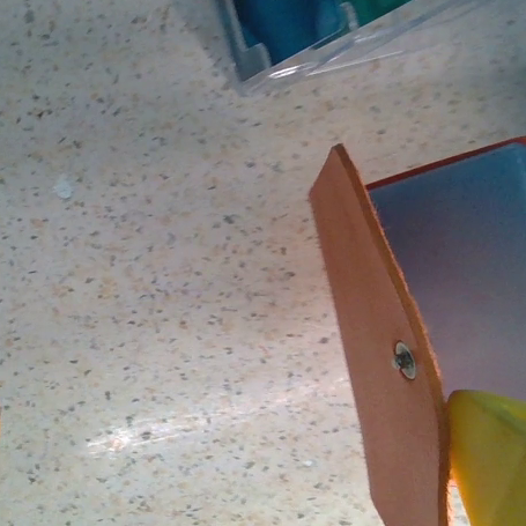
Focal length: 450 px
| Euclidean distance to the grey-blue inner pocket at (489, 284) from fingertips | 3.4 inches |
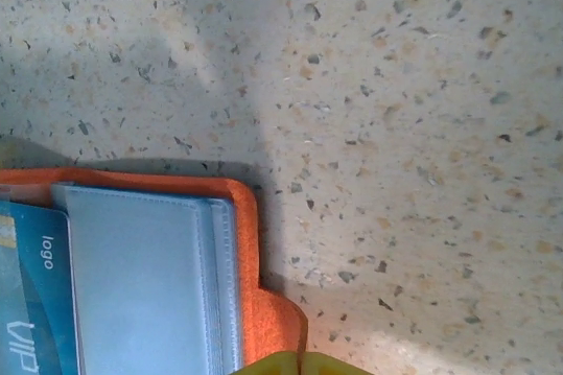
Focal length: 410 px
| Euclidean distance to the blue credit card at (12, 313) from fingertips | 4.2 inches |
